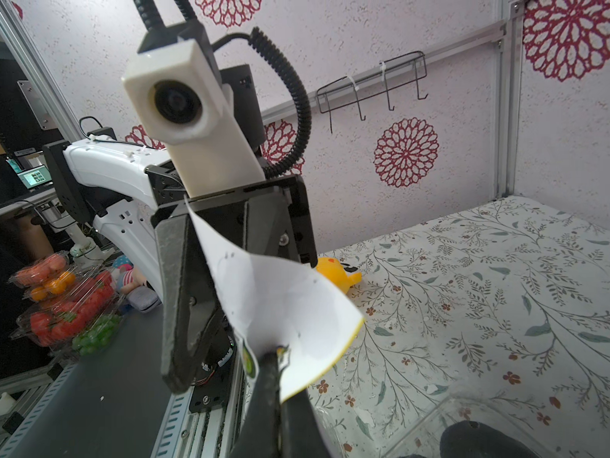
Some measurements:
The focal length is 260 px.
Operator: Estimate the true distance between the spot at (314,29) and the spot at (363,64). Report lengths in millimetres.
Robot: Approximately 135 millimetres.
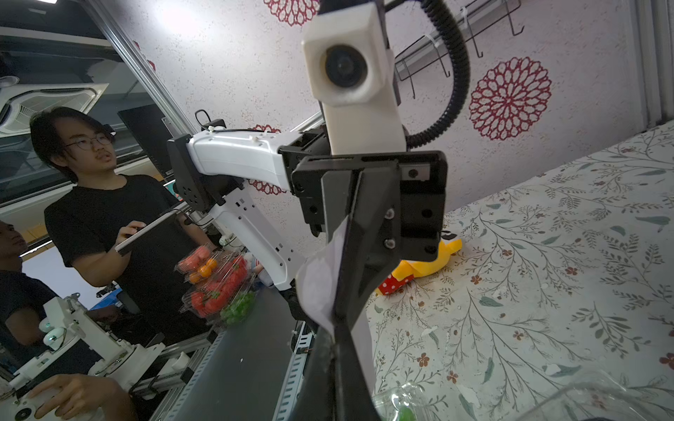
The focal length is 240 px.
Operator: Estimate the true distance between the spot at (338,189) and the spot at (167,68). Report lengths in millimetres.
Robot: Approximately 797 millimetres.
